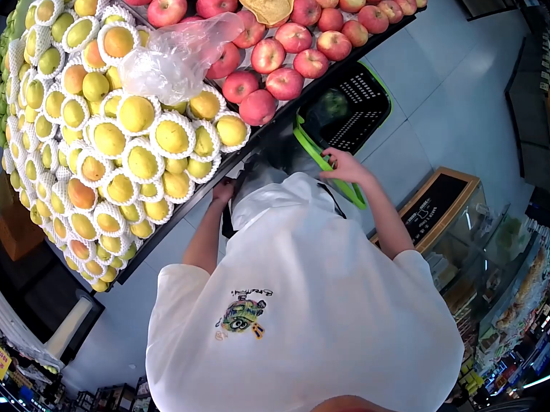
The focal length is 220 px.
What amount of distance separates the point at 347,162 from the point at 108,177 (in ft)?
1.904

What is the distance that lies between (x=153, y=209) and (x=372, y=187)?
21.38 inches

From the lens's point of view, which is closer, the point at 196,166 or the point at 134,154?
the point at 134,154

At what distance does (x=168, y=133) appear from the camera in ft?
1.196

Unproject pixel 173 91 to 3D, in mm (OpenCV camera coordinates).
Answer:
(-170, -192, 308)

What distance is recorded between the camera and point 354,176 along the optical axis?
1.775 feet

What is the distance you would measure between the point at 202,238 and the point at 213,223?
0.237ft

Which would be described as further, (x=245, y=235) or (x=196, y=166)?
(x=196, y=166)

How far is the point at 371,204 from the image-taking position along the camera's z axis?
0.503 meters

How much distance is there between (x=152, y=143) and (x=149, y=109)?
0.242 ft

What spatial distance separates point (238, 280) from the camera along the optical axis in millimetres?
303

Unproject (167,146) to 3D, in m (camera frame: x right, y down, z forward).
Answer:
(-0.207, -0.114, 0.381)

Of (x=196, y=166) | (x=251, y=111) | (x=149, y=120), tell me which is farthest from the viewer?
(x=196, y=166)

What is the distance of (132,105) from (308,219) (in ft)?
1.264

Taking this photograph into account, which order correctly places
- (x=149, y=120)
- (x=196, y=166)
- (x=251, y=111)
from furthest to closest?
(x=196, y=166), (x=251, y=111), (x=149, y=120)

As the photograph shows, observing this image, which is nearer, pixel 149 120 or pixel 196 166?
pixel 149 120

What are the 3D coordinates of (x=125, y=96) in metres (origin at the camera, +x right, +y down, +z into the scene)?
(-0.284, -0.206, 0.312)

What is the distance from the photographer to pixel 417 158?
1.521 meters

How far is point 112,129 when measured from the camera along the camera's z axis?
1.057 ft

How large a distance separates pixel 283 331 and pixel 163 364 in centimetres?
14.8

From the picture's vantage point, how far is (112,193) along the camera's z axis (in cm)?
38.5

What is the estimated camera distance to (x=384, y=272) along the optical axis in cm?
31.4

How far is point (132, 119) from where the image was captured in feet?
1.019
